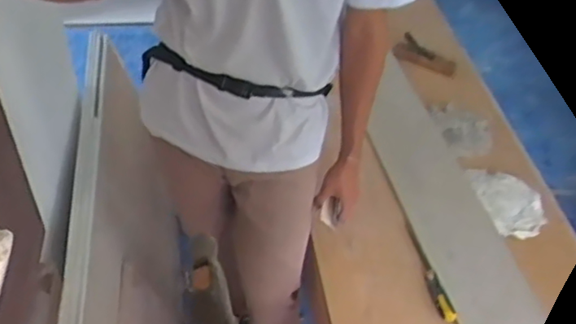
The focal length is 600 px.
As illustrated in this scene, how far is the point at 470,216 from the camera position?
1366 mm

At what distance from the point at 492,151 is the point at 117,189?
97.9 cm

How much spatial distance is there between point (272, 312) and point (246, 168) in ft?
1.45

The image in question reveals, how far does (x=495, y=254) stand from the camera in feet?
4.28

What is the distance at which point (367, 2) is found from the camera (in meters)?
1.07

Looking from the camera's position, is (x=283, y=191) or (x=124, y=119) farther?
(x=124, y=119)

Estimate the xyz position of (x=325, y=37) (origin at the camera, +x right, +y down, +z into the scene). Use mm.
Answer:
(69, -228, 1097)

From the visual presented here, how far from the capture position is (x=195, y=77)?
3.331ft

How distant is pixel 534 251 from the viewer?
1.32 meters

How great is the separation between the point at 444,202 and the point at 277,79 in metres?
0.57

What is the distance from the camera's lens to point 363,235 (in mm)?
1284

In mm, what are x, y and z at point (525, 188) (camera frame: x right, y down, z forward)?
(585, 65, 1475)

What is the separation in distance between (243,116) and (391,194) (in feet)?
1.57

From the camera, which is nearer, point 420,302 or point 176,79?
point 176,79

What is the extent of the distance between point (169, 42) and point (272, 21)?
17.8 cm

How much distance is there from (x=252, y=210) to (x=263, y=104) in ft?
0.81

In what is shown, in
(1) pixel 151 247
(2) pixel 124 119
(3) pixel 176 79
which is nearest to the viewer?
(3) pixel 176 79

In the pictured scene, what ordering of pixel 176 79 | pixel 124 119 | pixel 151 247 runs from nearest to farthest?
pixel 176 79
pixel 151 247
pixel 124 119

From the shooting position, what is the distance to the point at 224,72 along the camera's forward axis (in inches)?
40.97

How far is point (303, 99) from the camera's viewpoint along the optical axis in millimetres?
1081

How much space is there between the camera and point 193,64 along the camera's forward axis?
1027 millimetres

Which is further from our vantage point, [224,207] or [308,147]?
[224,207]

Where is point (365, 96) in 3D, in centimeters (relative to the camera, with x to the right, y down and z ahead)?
(15.4, -12.9, 118.1)
